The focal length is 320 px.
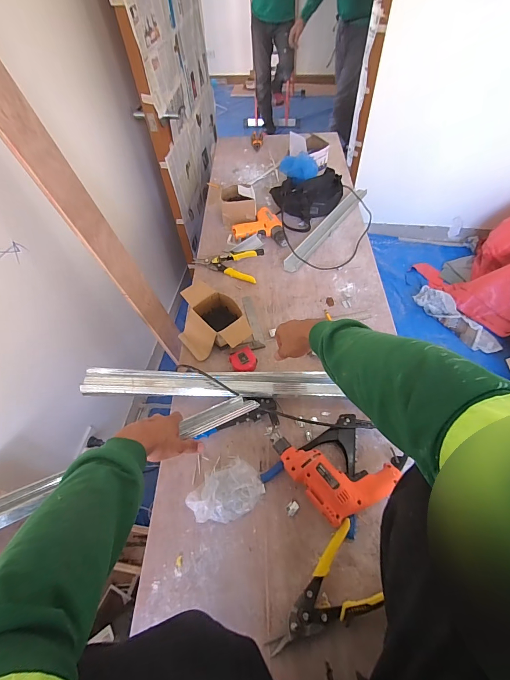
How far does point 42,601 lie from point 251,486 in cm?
43.8

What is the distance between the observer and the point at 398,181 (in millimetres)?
2090

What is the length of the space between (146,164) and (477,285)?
1.69 metres

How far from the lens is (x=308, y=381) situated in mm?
796

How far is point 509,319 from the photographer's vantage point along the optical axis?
5.246 feet

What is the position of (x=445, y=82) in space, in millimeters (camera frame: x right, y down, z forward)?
(987, -1334, 1684)

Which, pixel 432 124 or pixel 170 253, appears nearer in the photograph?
pixel 170 253

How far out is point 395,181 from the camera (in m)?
2.09

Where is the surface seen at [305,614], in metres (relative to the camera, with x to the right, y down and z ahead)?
(0.085, 0.459, 0.543)

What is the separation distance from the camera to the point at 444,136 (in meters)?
1.87

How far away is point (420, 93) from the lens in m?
1.79

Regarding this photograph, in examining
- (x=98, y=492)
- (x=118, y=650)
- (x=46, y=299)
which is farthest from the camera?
(x=46, y=299)

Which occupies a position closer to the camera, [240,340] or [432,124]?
[240,340]

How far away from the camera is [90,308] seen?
44.50 inches

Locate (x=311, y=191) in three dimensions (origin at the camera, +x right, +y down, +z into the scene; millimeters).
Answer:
(197, -516, 1127)

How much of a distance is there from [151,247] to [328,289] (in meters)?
0.91

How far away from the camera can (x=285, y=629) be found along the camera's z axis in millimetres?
552

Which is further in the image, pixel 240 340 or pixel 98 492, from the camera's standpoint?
pixel 240 340

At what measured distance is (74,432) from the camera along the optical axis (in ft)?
3.53

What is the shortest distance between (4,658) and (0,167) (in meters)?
0.87

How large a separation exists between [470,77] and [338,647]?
2323 mm

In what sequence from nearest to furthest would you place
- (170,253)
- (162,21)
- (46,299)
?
(46,299) < (162,21) < (170,253)

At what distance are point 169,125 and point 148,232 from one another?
0.45m
